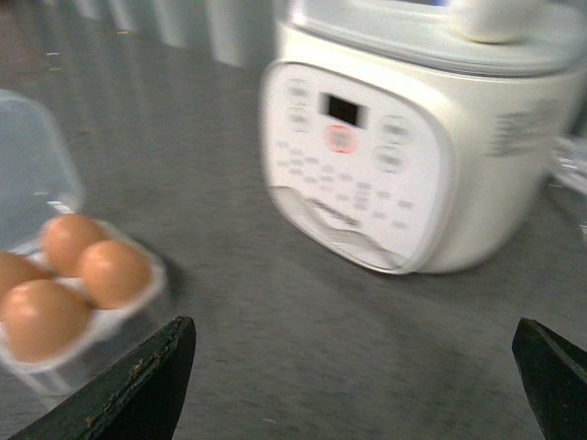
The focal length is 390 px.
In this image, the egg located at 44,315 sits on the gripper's left.
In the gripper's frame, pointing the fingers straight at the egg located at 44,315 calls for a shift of 15.9 centimeters to the left and 7.4 centimeters down.
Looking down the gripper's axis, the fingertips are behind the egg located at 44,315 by 9.0 centimeters.
